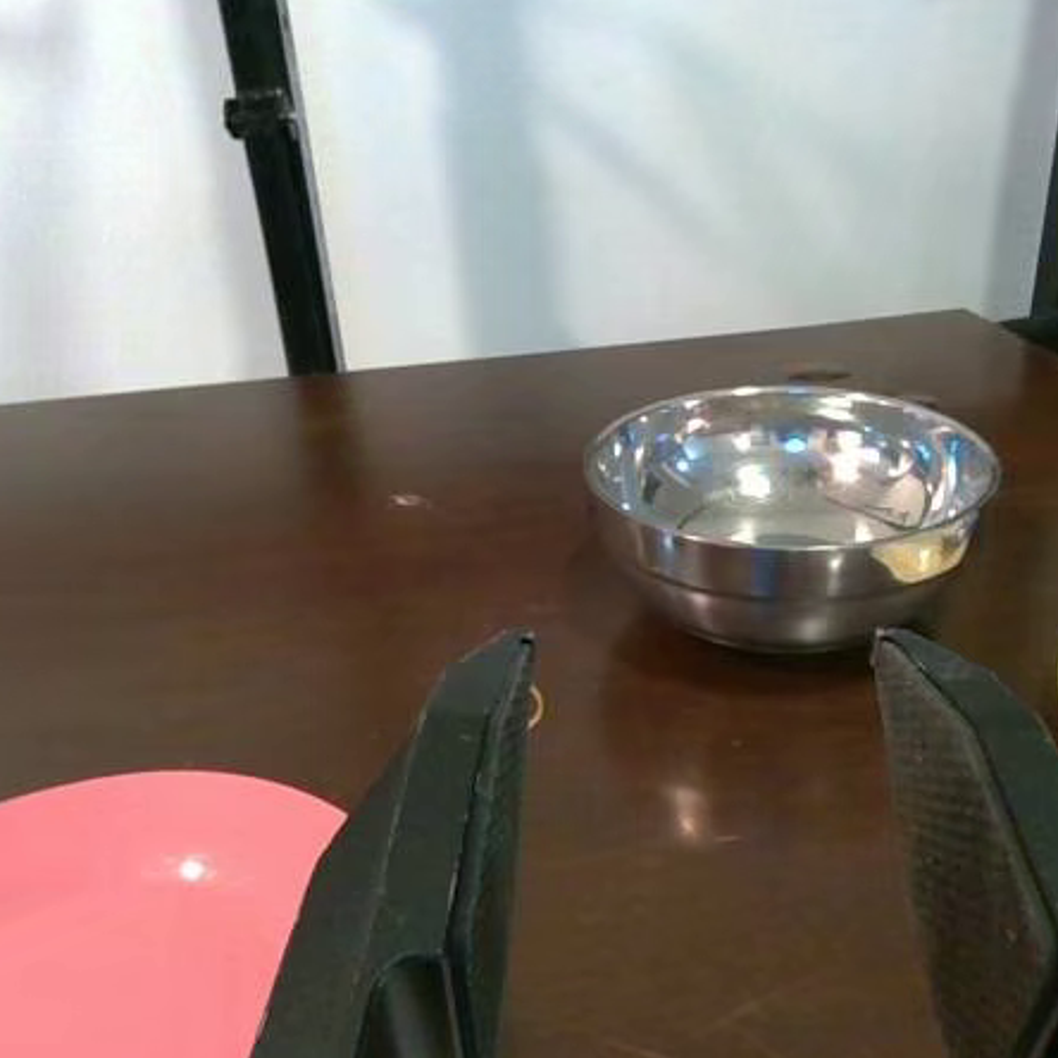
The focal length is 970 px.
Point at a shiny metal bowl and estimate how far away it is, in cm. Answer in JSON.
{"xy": [794, 508], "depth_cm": 41.5}
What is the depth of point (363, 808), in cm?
7.9
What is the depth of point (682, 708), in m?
0.346
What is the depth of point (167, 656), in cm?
39.6
